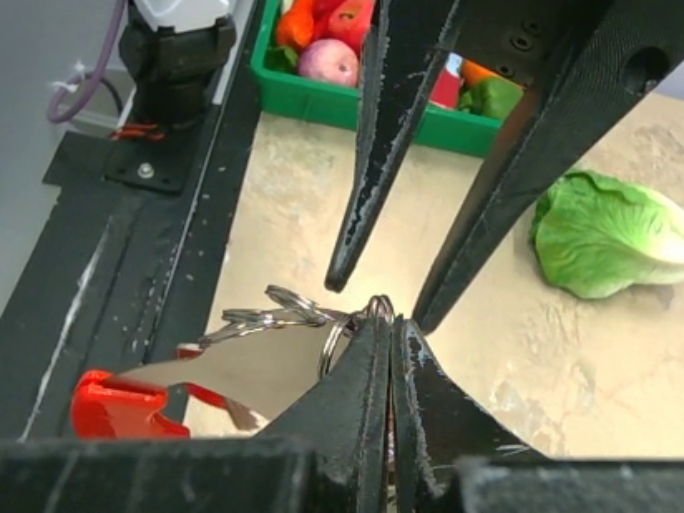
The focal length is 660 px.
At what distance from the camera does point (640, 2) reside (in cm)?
11.5

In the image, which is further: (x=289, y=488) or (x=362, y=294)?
(x=362, y=294)

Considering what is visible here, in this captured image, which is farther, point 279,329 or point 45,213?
point 45,213

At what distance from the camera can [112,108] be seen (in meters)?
0.657

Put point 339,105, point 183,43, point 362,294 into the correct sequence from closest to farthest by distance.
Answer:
point 183,43
point 362,294
point 339,105

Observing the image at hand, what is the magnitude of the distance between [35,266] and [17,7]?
12.93 inches

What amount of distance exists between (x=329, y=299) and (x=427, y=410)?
50.3cm

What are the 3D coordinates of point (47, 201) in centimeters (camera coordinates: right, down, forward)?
(-25.4, -4.7, 58.5)

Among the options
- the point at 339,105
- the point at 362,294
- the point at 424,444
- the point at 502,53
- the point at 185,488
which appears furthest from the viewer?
the point at 339,105

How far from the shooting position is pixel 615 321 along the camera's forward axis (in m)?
0.641

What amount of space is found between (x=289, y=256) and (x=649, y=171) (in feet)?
1.563

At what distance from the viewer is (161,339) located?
21.33 inches

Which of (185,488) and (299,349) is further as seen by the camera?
(299,349)

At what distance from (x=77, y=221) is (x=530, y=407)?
1.399 ft

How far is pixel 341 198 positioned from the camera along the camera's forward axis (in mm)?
660

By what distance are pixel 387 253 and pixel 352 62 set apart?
0.212m

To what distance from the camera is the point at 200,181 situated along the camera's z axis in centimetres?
63.6

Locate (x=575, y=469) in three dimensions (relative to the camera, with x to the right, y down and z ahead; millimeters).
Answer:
(12, 11, 32)

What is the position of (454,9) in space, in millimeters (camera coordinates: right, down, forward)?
(22, -49, 128)

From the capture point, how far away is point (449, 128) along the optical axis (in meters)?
0.691

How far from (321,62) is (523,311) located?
12.86 inches

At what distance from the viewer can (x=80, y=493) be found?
0.034m

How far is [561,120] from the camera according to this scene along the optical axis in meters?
0.131
